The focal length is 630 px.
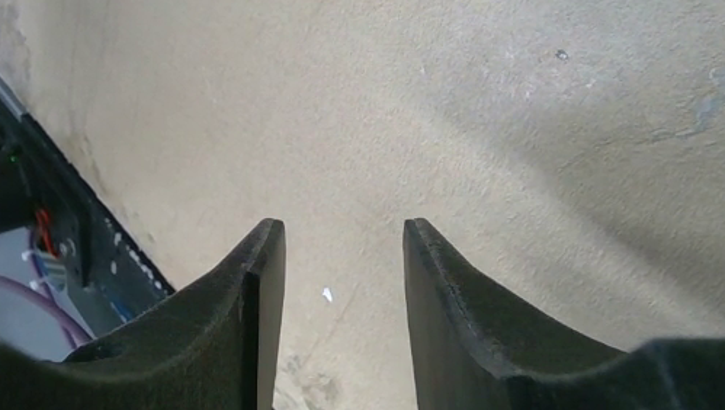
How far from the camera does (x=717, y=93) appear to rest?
125mm

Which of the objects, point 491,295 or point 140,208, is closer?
point 491,295

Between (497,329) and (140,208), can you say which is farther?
(140,208)

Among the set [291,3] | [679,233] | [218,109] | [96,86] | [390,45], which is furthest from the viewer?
[96,86]

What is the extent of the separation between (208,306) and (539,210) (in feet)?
0.332

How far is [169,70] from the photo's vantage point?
292mm

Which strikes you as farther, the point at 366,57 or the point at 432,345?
the point at 366,57

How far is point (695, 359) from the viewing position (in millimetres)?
34

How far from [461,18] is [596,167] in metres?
0.052

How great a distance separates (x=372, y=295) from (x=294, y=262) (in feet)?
0.148

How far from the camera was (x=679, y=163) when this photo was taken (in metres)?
0.135

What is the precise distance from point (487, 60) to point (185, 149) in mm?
183

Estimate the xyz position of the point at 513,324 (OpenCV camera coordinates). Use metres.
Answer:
(0.020, 0.016, 0.085)

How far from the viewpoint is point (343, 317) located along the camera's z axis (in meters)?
0.248

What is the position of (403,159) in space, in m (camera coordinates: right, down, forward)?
(0.012, -0.014, 0.196)

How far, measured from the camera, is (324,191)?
0.757 ft

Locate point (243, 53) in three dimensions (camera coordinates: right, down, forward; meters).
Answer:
(-0.046, -0.059, 0.242)

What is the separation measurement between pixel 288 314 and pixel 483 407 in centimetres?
22.1

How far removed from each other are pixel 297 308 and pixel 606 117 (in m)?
0.165

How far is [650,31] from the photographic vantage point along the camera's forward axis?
13.1 centimetres

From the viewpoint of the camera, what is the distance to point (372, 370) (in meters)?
0.244

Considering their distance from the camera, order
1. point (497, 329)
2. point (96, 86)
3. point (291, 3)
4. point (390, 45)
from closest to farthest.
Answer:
point (497, 329)
point (390, 45)
point (291, 3)
point (96, 86)

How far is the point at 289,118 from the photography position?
23.2 cm
